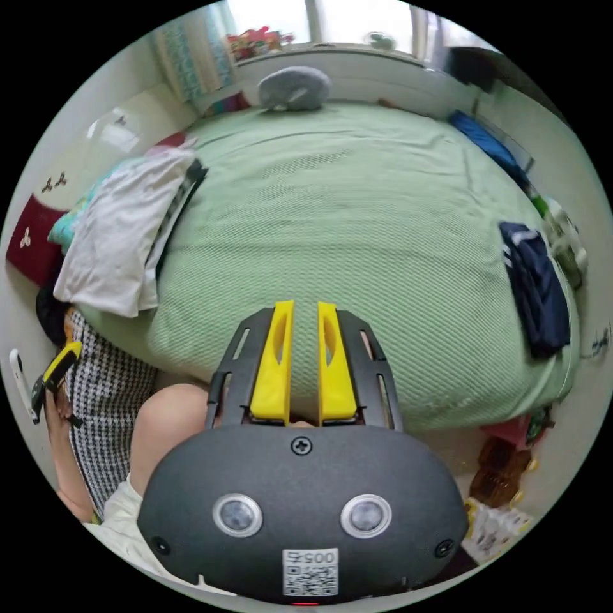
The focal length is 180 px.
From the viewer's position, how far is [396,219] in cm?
28.4

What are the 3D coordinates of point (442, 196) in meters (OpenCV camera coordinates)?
(0.313, -0.264, 0.294)

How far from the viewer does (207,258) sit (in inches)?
12.22

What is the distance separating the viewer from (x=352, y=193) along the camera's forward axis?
32.2cm

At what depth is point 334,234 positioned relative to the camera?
0.955ft

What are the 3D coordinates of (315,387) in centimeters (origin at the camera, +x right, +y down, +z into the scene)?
(0.9, 10.6, 23.1)

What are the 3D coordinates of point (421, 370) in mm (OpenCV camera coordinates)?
(158, 85, 212)

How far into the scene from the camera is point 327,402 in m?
0.06

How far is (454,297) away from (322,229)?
253 millimetres

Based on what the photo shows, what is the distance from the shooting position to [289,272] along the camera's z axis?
0.906 feet

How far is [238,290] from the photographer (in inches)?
10.83

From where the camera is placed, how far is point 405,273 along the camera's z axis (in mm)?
254

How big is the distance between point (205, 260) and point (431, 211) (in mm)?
470

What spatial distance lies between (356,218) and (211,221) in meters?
0.32

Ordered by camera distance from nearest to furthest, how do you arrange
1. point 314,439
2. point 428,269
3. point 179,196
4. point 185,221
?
point 314,439 < point 428,269 < point 179,196 < point 185,221

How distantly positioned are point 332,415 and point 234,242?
1.109ft

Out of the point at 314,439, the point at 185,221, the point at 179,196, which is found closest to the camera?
the point at 314,439

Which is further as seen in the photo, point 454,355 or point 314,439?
point 454,355

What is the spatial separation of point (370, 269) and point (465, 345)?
7.77 inches

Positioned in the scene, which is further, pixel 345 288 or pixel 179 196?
pixel 179 196

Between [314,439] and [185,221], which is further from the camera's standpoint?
[185,221]

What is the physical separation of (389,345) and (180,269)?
419 millimetres

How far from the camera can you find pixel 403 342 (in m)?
0.22
